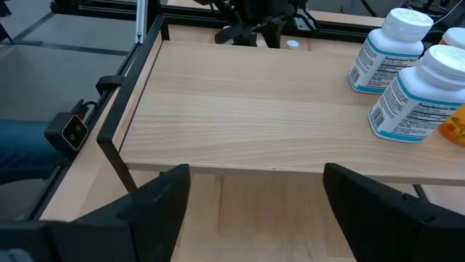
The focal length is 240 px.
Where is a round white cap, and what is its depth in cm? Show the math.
Position in the image: (407, 22)
Edges: (387, 15), (426, 32)
Size in pixels = √((426 - 387)² + (32 - 15)²) = 43 px
Actual size ≈ 3.7 cm
Depth = focal length × actual size / size in pixels = 240 × 3.7 / 43 = 20.7 cm
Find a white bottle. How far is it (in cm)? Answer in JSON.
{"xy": [391, 51], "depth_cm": 23.1}
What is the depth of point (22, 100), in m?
1.566
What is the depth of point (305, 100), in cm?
25.7
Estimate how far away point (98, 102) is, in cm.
43.6
